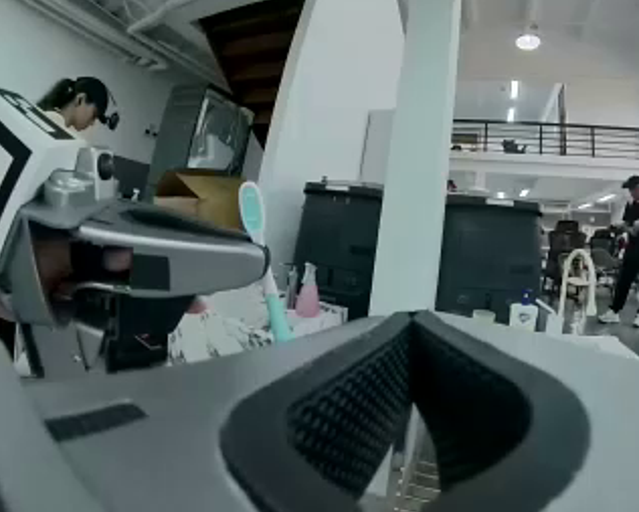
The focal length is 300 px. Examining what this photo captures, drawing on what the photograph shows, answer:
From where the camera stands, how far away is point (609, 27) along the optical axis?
308.7cm

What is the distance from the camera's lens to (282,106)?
171.7 centimetres

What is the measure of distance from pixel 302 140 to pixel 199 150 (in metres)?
0.940

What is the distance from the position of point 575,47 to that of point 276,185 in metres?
7.475

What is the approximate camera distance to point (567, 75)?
4398 mm

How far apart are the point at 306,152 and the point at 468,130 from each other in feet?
20.502

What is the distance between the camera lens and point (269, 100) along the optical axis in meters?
2.839

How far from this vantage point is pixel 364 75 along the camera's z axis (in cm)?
234.8

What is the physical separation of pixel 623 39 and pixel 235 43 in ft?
24.827

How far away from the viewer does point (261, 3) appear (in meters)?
2.115

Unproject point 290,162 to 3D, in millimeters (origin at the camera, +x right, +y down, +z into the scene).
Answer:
(-193, -551, 1832)

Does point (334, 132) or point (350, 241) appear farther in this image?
point (334, 132)

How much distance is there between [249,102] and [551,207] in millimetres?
6407

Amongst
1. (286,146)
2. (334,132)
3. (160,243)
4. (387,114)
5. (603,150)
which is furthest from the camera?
(603,150)

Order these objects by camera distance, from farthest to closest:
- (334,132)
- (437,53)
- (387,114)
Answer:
(387,114) → (334,132) → (437,53)

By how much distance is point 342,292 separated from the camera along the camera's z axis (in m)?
1.611

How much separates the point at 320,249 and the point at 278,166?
0.538m

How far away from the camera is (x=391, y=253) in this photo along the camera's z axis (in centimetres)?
116.5

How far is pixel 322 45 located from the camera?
179.1 cm

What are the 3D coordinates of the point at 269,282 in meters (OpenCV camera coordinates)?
(-0.032, 0.017, 0.210)

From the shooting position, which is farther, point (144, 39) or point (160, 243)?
point (144, 39)

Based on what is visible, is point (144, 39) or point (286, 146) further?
point (144, 39)

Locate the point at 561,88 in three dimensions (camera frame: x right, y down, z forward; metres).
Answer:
(5.507, -3.676, 4.801)
